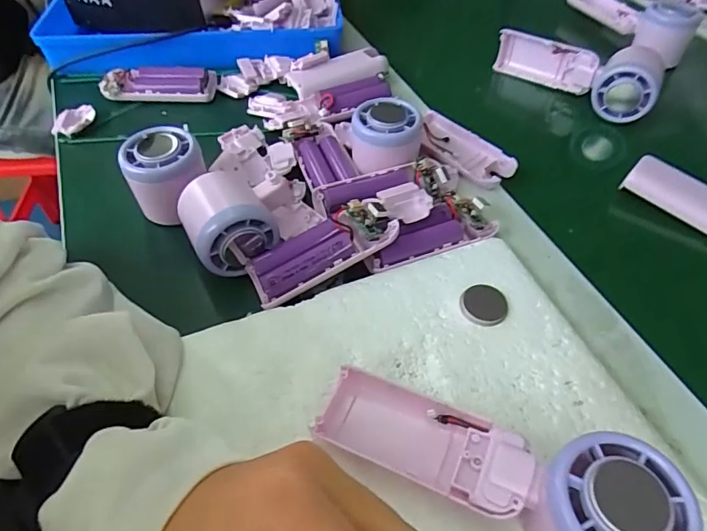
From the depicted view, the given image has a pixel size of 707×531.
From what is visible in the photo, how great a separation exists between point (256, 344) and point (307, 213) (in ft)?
0.372

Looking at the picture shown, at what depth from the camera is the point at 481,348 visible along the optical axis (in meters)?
0.292

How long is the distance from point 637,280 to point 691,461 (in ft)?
0.551

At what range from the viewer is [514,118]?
567 millimetres

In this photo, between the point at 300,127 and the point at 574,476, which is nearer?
the point at 574,476

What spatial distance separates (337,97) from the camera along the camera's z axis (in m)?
0.451

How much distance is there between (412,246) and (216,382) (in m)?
0.159

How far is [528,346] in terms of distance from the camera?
290 mm

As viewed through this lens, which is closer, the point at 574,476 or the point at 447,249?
the point at 574,476

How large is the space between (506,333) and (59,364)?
0.800 ft

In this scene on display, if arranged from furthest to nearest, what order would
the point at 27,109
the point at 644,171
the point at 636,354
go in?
the point at 27,109 → the point at 644,171 → the point at 636,354

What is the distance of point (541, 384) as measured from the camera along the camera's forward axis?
276 mm

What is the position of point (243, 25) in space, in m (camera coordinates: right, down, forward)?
(-0.112, -0.244, 0.489)

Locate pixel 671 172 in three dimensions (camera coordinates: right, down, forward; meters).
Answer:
(0.259, -0.075, 0.385)

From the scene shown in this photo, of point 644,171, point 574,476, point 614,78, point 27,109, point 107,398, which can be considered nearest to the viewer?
point 574,476

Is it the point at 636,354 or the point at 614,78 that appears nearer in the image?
the point at 636,354

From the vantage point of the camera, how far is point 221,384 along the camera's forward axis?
0.916 ft

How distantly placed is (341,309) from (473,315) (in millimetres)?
85

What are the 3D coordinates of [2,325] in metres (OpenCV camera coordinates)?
(-0.177, 0.031, 0.243)

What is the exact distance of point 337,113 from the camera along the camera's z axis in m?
0.439

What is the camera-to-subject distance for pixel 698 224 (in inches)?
14.45

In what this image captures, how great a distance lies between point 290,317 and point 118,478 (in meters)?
0.141

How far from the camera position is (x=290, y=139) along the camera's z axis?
0.412m
